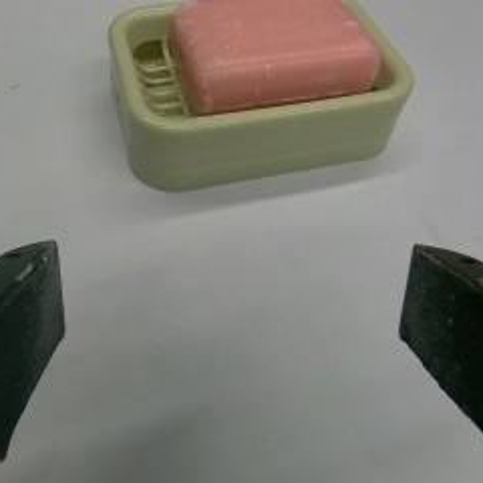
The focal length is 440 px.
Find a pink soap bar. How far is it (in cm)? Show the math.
Location: (268, 53)
Endpoints: (178, 60), (367, 37)
Span in pixels = sqrt((367 - 178)^2 + (60 - 37)^2) = 190 px
True span ≈ 7.6 cm
Depth = focal length * true span / span in pixels = 440 * 7.6 / 190 = 17.6 cm
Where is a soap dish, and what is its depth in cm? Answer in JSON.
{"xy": [190, 151], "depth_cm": 16.9}
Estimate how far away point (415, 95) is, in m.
0.225
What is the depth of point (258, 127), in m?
0.168
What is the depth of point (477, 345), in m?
0.076
